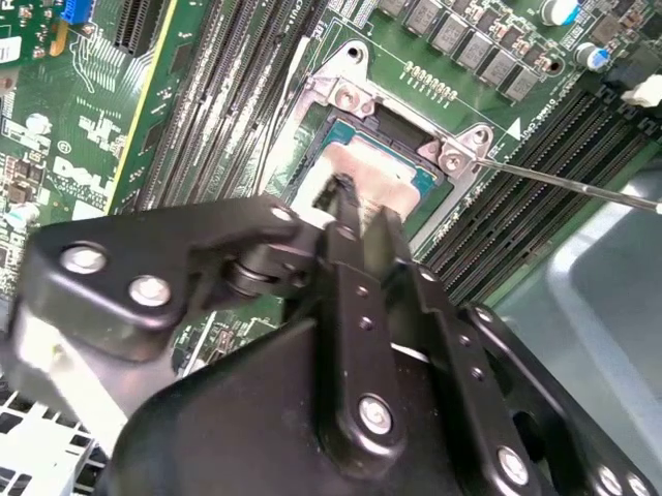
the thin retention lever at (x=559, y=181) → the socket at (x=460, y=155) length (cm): 4.4
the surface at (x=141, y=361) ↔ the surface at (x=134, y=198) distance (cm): 11.3
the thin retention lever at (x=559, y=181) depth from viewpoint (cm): 11.5
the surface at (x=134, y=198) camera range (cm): 16.3
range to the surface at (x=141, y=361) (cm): 6.8
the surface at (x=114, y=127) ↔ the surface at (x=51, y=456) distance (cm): 19.0
